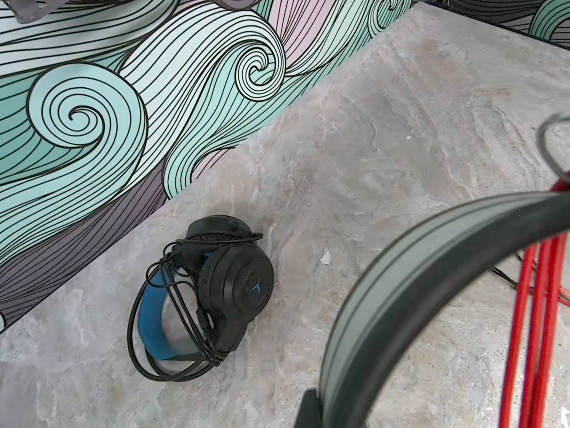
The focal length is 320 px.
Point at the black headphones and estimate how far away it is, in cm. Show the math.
Pixel: (215, 261)
Endpoints: (146, 376), (247, 226)
Size in the image = sqrt((247 - 146)^2 + (376 - 226)^2) = 181 px
Real size: about 24.6 cm
Distance from the camera = focal length * real size / size in the image = 320 * 24.6 / 181 = 43.5 cm
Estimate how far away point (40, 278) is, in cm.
56.8
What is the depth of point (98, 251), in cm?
60.7
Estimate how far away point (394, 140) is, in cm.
56.3
